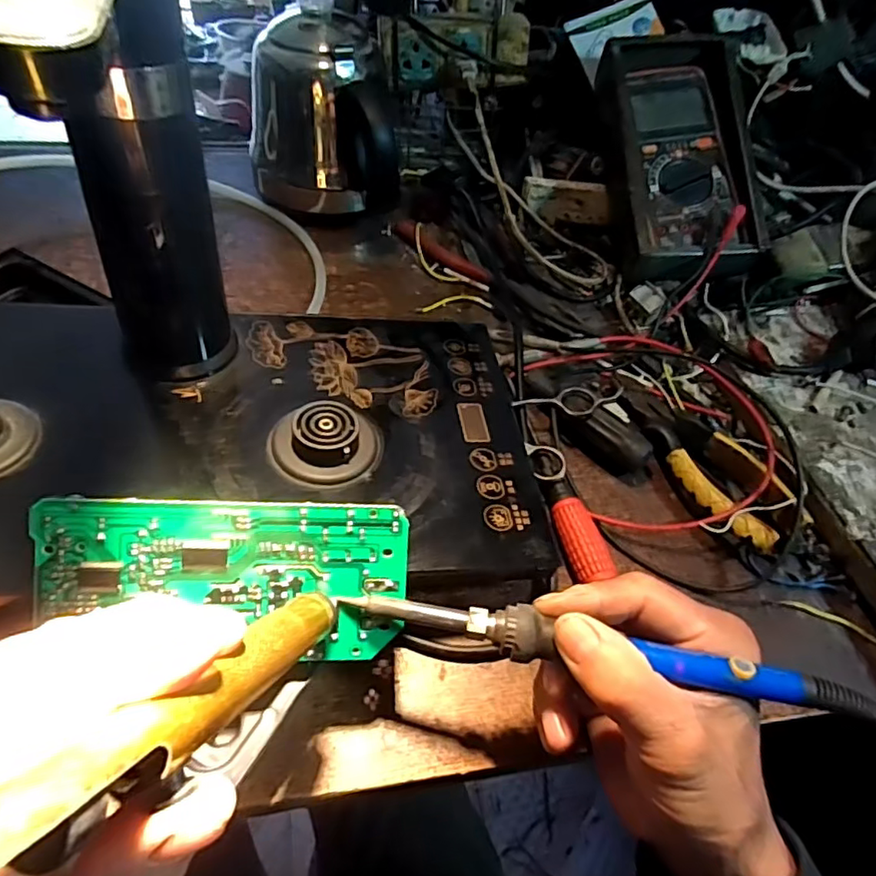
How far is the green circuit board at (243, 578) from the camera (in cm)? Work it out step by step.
Edges: (33, 574), (407, 583)
Real size ≈ 15.9 cm
Apparent size = √((407 - 33)² + (583 - 574)²) = 374 px
Focal length ≈ 580 px
Depth = focal length × real size / apparent size = 580 × 15.9 / 374 = 24.7 cm
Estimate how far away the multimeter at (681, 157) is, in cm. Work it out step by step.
Edges: (652, 36), (686, 279)
Real size ≈ 20.6 cm
Apparent size = √((686 - 652)² + (279 - 36)²) = 245 px
Depth = focal length × real size / apparent size = 580 × 20.6 / 245 = 48.8 cm
